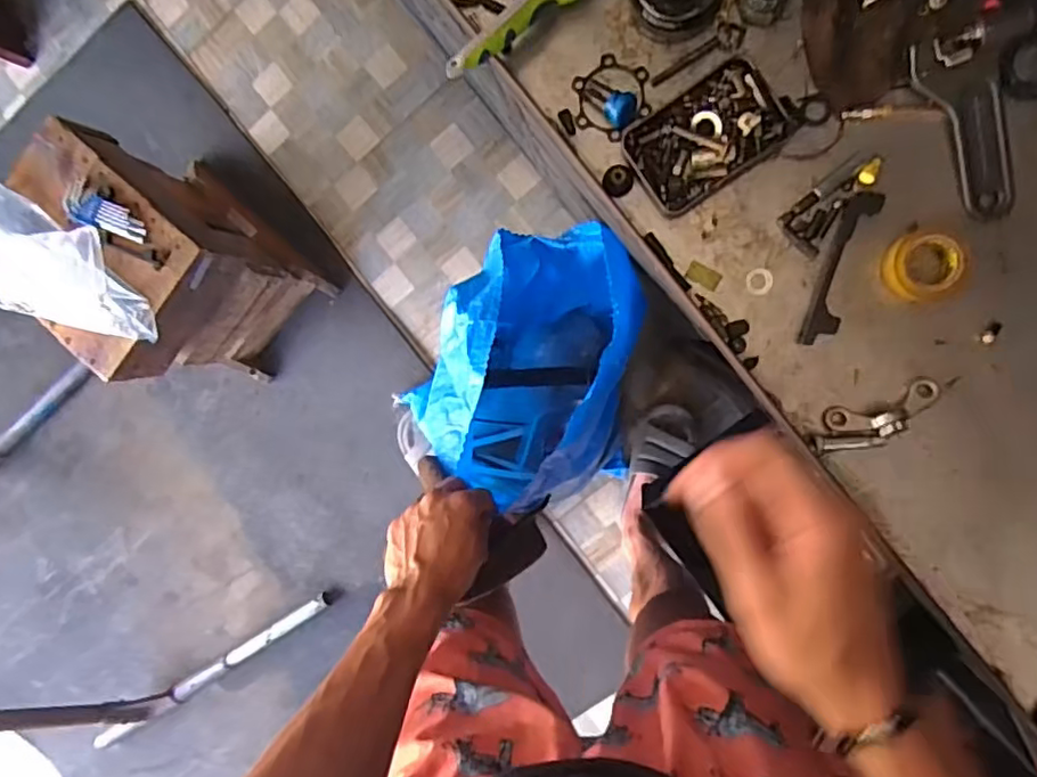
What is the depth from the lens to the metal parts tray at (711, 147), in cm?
39.9
